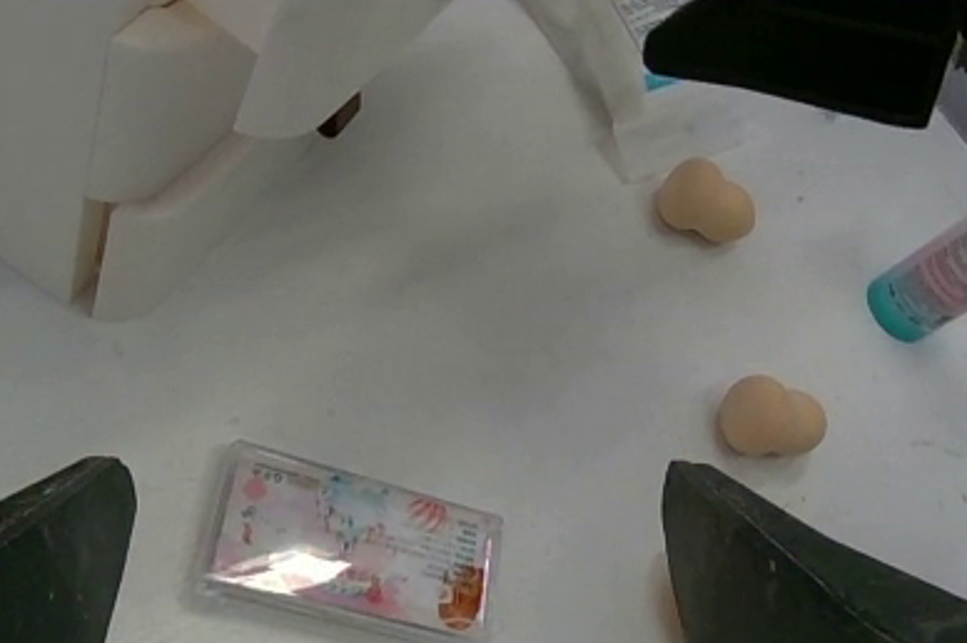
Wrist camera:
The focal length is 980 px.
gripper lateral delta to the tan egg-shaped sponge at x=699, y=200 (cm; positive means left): -15
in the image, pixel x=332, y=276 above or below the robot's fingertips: above
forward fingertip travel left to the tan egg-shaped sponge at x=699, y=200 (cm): 32
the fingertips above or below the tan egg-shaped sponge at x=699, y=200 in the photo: below
